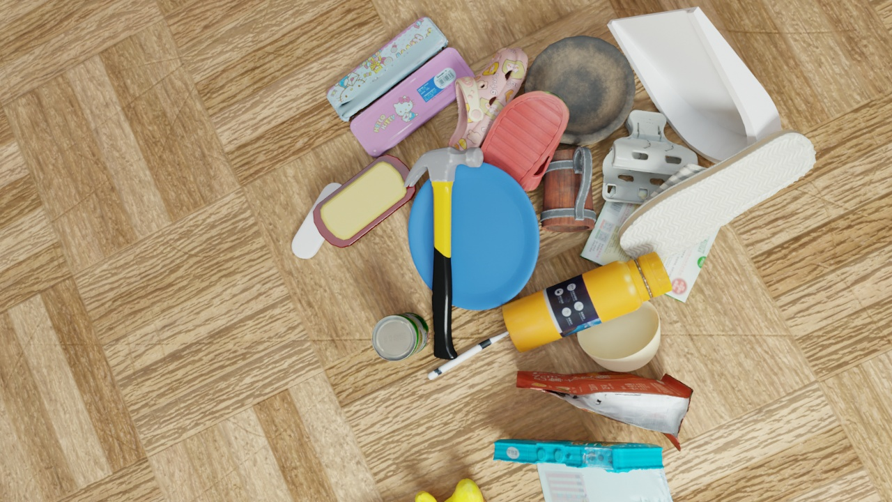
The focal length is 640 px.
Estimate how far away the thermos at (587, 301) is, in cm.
92.4
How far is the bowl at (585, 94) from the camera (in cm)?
97.0
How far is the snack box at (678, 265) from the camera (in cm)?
96.5
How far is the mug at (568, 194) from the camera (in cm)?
94.3
